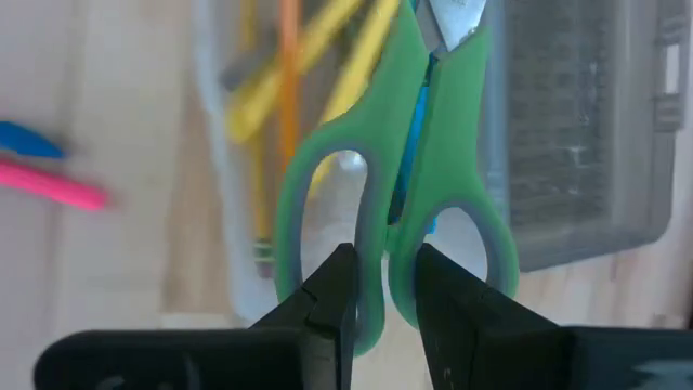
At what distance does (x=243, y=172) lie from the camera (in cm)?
17.5

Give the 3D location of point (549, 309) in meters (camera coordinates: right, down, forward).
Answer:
(0.143, 0.078, 0.247)

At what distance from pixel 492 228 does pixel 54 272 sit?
0.600 ft

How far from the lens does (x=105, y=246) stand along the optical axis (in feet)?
0.528

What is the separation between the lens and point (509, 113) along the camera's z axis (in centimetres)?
21.5

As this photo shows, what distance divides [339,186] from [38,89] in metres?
0.138

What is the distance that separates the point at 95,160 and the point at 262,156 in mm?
73

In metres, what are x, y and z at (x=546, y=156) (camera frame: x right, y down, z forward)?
(0.128, -0.027, 0.224)

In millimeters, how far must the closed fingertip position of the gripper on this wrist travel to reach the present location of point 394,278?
13

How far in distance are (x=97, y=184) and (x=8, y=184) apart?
0.030 m

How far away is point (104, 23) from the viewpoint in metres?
0.151

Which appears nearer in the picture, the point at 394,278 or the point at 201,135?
the point at 394,278

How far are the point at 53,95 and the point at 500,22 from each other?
232 millimetres

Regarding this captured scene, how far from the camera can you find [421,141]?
92 millimetres

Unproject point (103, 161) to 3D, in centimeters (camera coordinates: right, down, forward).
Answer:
(-11.0, -1.6, 15.7)

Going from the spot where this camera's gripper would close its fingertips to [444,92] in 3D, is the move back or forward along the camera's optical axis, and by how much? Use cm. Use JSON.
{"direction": "back", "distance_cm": 2.1}

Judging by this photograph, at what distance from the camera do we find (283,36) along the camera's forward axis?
0.151m

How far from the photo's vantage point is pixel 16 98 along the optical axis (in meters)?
0.145

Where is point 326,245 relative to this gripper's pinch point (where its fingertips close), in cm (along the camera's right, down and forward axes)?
(-2.2, 0.6, 7.8)

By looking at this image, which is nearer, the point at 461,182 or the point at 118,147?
the point at 461,182

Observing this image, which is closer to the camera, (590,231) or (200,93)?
(200,93)

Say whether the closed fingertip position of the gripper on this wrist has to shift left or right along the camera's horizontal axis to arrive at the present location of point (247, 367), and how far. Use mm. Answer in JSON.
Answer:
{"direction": "left", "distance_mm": 21}

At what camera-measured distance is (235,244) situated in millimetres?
178

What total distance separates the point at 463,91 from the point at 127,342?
86 mm

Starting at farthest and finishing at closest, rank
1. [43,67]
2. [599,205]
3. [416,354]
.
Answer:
[599,205] → [416,354] → [43,67]

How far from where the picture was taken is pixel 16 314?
0.503ft

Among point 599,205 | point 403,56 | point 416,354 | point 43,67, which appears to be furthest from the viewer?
point 599,205
